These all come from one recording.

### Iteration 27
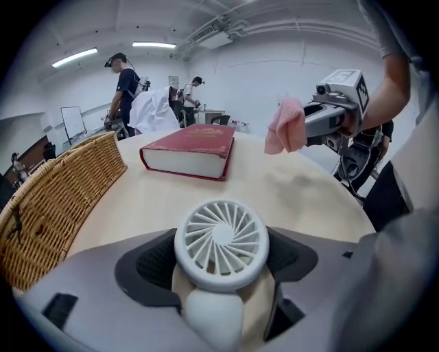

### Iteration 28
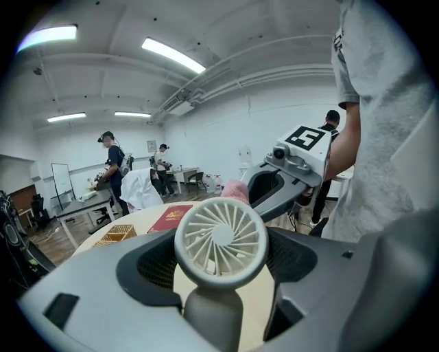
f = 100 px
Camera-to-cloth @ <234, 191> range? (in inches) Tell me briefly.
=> 4.4 inches.
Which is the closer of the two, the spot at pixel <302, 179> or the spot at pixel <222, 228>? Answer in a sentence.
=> The nearer one is the spot at pixel <222, 228>.
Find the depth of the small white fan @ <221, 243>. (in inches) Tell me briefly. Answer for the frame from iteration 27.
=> Depth: 2.5 inches.
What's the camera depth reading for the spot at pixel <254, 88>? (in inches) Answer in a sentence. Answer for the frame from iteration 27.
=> The camera is 80.7 inches from the spot at pixel <254, 88>.
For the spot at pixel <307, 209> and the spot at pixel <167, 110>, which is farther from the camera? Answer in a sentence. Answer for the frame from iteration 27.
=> The spot at pixel <167, 110> lies farther out.
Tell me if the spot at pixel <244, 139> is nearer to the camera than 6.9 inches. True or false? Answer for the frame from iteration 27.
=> false
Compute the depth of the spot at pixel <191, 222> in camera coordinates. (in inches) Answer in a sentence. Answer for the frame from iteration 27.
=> The spot at pixel <191, 222> sits about 2.8 inches away.
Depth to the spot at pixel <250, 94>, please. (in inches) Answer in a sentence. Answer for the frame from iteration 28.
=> Its depth is about 89.5 inches.
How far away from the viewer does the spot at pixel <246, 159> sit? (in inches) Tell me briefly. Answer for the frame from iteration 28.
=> Around 106.8 inches.
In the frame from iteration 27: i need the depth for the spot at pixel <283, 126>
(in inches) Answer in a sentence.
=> That's 5.0 inches.
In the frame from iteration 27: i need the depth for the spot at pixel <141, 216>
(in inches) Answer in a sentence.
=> The camera is 4.5 inches from the spot at pixel <141, 216>.
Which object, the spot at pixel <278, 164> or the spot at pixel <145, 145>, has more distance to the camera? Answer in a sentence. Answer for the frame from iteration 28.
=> That's the spot at pixel <145, 145>.
